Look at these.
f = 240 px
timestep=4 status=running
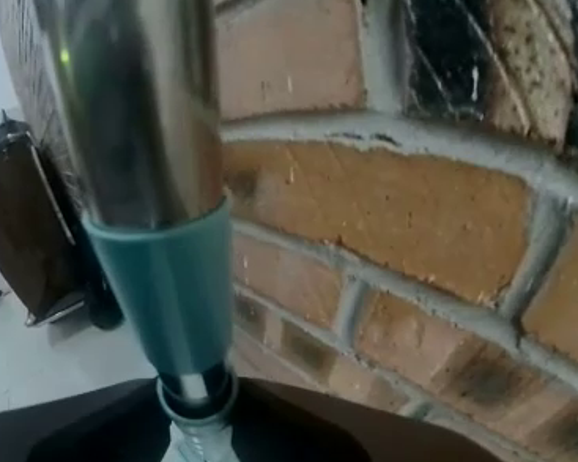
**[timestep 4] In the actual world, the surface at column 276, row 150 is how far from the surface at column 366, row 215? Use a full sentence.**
A straight line from the surface at column 276, row 150 to the surface at column 366, row 215 would be 53 millimetres long.

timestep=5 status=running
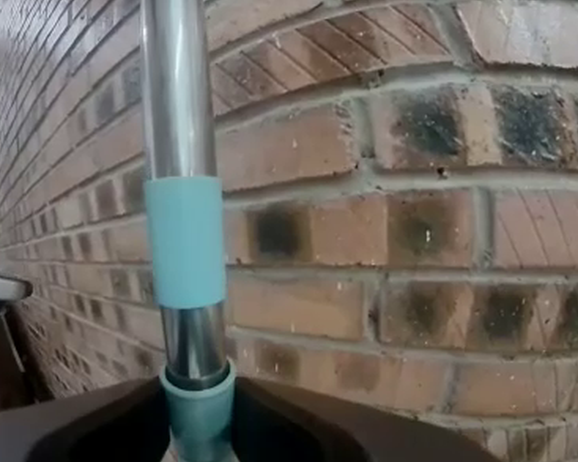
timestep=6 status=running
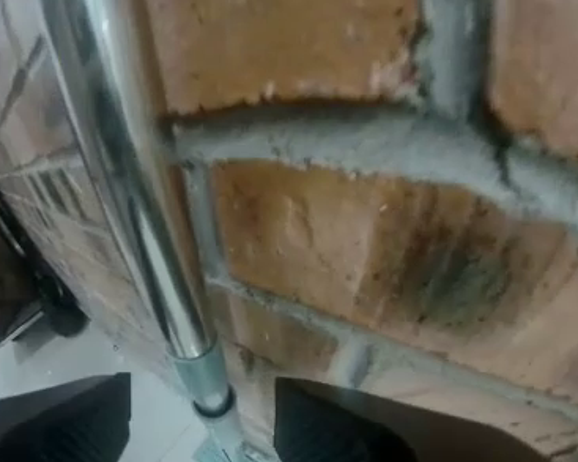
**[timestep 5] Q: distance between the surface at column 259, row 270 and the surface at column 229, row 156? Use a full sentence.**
The surface at column 259, row 270 and the surface at column 229, row 156 sit about 96 millimetres from each other.

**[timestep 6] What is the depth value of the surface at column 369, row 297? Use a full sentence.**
The camera sees the surface at column 369, row 297 at a depth of 72 millimetres.

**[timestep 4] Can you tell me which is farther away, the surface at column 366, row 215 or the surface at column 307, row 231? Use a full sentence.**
Between the surface at column 366, row 215 and the surface at column 307, row 231, the one lying at greater depth is the surface at column 307, row 231.

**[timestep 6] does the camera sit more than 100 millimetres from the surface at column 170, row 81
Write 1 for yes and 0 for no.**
0

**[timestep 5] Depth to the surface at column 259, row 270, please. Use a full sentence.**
Seen from the camera, the surface at column 259, row 270 lies at a depth of 195 millimetres.

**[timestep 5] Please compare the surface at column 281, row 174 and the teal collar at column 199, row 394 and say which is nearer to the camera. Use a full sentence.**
Looking at the surface at column 281, row 174 and the teal collar at column 199, row 394, the camera sits closer to the teal collar at column 199, row 394.

